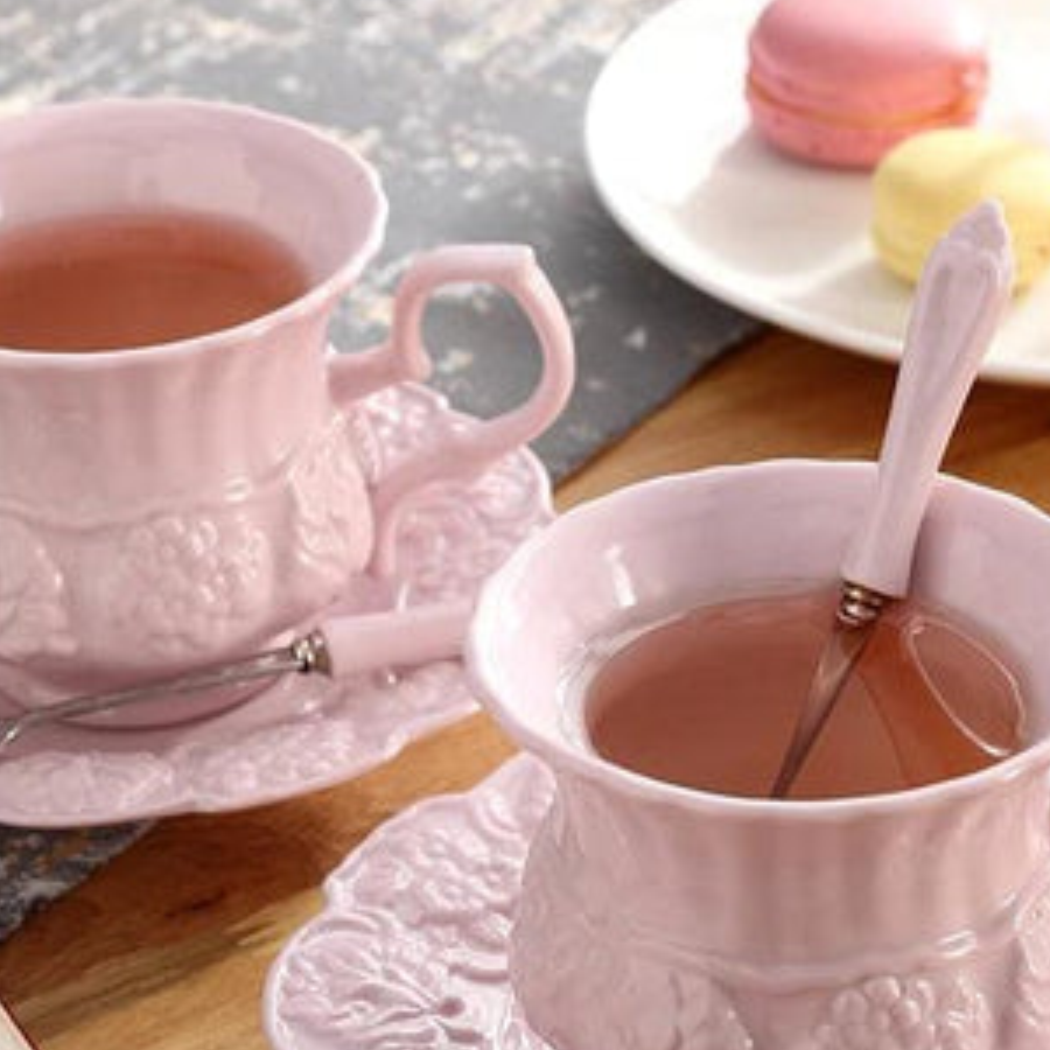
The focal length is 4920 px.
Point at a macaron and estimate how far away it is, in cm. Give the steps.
Pixel: (862, 64)
Edge pixels: (747, 89), (985, 40)
Size in pixels = sqrt((985 - 747)^2 + (89 - 40)^2) = 243 px
True size: about 5.0 cm
Depth = focal length * true size / size in pixels = 4920 * 5.0 / 243 = 101.2 cm
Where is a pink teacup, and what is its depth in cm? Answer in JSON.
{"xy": [841, 897], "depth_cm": 70.5}
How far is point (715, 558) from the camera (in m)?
0.753
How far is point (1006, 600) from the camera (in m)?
0.735
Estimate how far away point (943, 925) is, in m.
0.711
